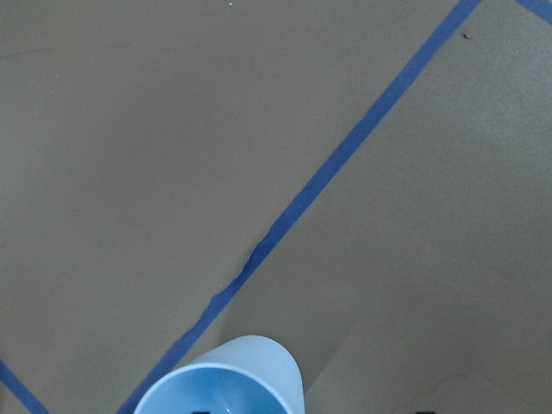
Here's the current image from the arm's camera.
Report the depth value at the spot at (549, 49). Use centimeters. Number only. 23.1
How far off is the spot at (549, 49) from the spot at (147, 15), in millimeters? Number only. 254
